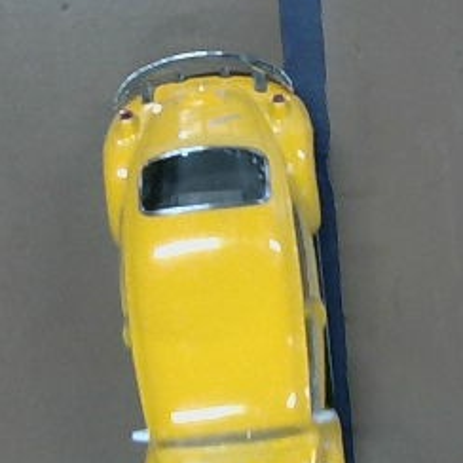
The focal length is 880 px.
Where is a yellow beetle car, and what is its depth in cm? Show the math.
Position in the image: (213, 205)
Endpoints: (125, 330), (323, 310)
Apparent size = √((323 - 125)² + (330 - 310)²) = 199 px
Real size ≈ 4.2 cm
Distance from the camera = focal length · real size / apparent size = 880 · 4.2 / 199 = 18.6 cm
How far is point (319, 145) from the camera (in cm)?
21.4
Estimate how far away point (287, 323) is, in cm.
17.6
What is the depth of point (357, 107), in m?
0.21
